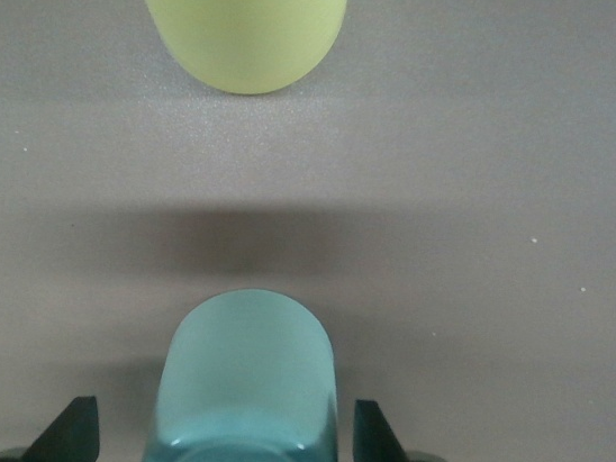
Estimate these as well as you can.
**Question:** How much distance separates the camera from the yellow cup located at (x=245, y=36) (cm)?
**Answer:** 12.0

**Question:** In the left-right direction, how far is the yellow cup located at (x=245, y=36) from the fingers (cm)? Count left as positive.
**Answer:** -0.7

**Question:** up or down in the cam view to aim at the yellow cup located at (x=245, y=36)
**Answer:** up

